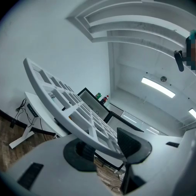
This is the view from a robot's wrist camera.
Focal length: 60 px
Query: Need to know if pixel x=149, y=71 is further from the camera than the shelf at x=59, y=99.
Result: yes
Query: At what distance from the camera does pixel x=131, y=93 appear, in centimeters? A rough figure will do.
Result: 295 cm
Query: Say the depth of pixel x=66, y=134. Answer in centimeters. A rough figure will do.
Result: 49 cm
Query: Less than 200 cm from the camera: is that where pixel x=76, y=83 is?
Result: yes
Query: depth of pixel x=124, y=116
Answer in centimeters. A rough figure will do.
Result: 257 cm
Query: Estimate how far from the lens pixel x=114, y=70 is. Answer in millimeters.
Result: 2257 mm
